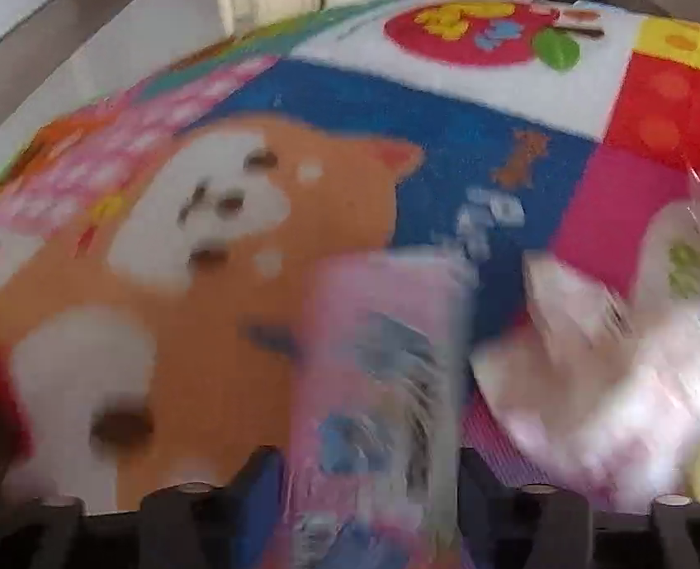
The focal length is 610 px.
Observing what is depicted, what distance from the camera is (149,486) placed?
0.173 metres

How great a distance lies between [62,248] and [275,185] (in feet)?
0.332

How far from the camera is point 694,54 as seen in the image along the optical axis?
1.098 ft

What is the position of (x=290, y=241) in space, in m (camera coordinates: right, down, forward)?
(-0.024, -0.017, 0.247)

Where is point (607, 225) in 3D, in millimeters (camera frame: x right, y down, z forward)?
(113, -27, 253)

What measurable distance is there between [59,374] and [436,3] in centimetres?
37.5

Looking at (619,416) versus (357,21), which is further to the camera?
(357,21)

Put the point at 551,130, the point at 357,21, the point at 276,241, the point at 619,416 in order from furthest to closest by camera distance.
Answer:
1. the point at 357,21
2. the point at 551,130
3. the point at 276,241
4. the point at 619,416

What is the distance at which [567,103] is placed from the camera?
1.047ft

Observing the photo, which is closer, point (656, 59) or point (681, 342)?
point (681, 342)

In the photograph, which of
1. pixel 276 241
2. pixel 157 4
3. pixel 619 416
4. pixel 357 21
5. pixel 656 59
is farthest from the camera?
pixel 157 4

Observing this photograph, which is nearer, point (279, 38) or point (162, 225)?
point (162, 225)

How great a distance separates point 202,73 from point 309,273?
263 mm

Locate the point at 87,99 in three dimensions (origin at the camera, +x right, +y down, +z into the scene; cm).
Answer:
(-28.0, -20.0, 59.8)

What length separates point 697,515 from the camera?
0.076 metres

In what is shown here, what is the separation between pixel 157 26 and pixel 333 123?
0.552 meters

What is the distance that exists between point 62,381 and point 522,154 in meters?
0.227

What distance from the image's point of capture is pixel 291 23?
19.07 inches

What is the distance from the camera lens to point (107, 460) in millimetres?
178

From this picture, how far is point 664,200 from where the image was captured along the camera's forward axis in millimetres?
265

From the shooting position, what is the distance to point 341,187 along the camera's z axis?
0.889 feet

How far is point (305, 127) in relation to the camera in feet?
1.004

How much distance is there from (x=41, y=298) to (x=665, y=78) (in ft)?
1.168
